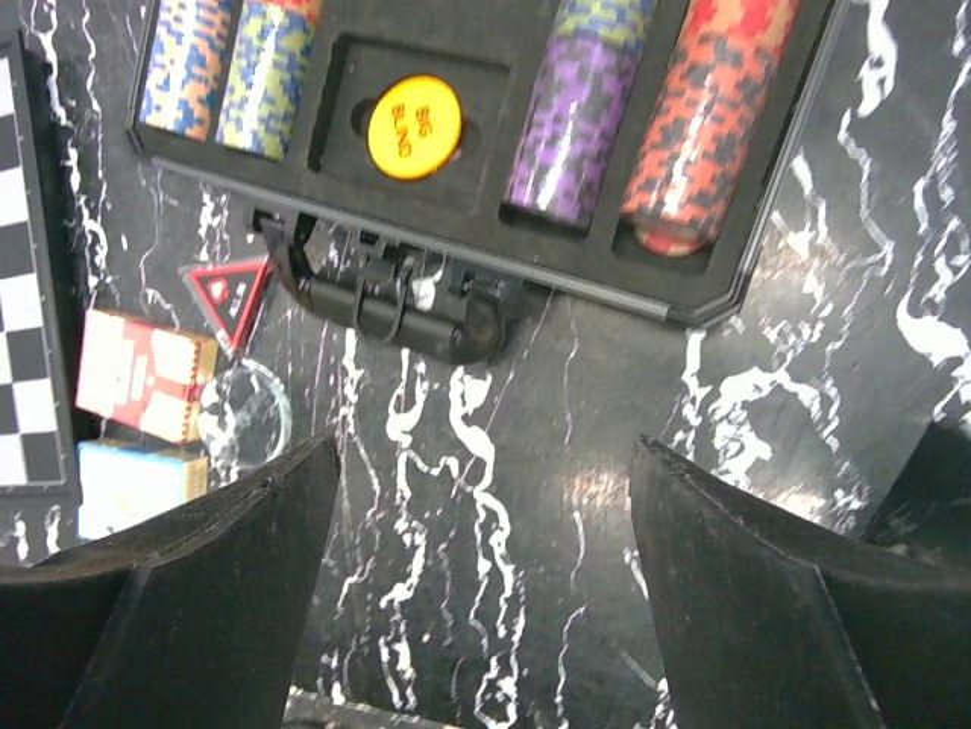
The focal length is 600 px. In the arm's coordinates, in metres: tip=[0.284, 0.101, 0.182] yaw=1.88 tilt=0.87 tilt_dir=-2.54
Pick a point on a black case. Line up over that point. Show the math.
Black case: at (483, 46)
Spot straight below the gripper: (588, 395)
Gap right in the image ≈ -0.037 m
Gap up in the image ≈ 0.157 m
Image right, in the arm's axes = (cos(yaw), sin(yaw)) = (cos(1.88), sin(1.88)) = (-0.304, 0.953)
Image up, in the arm's axes = (-sin(yaw), cos(yaw)) = (-0.953, -0.304)
Move = gap right × image right + gap up × image up = -0.037 × (-0.304, 0.953) + 0.157 × (-0.953, -0.304) = (-0.138, -0.083) m
Goal = tip + move = (0.284, 0.101) + (-0.138, -0.083) = (0.146, 0.018) m
Distance to move = √((-0.138)² + (-0.083)²) = 0.161 m
Lined up already (within 0.02 m)? 0.161 ≥ 0.02, so no
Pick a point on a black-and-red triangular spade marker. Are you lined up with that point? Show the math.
Black-and-red triangular spade marker: at (228, 289)
Spot straight below the gripper: (588, 395)
Gap right in the image ≈ -0.219 m
Gap up in the image ≈ 0.060 m
Image right, in the arm's axes = (cos(yaw), sin(yaw)) = (cos(1.88), sin(1.88)) = (-0.304, 0.953)
Image up, in the arm's axes = (-sin(yaw), cos(yaw)) = (-0.953, -0.304)
Move = gap right × image right + gap up × image up = -0.219 × (-0.304, 0.953) + 0.060 × (-0.953, -0.304) = (0.009, -0.227) m
Goal = tip + move = (0.284, 0.101) + (0.009, -0.227) = (0.293, -0.126) m
Distance to move = √(0.009² + (-0.227)²) = 0.227 m
Lined up (within 0.02 m)? 0.227 ≥ 0.02, so no
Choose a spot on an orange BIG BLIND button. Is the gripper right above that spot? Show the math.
Orange BIG BLIND button: at (416, 120)
Spot straight below the gripper: (588, 395)
Gap right in the image ≈ -0.075 m
Gap up in the image ≈ 0.133 m
Image right, in the arm's axes = (cos(yaw), sin(yaw)) = (cos(1.88), sin(1.88)) = (-0.304, 0.953)
Image up, in the arm's axes = (-sin(yaw), cos(yaw)) = (-0.953, -0.304)
Move = gap right × image right + gap up × image up = -0.075 × (-0.304, 0.953) + 0.133 × (-0.953, -0.304) = (-0.104, -0.112) m
Goal = tip + move = (0.284, 0.101) + (-0.104, -0.112) = (0.180, -0.011) m
Distance to move = √((-0.104)² + (-0.112)²) = 0.153 m
Lined up (within 0.02 m)? 0.153 ≥ 0.02, so no
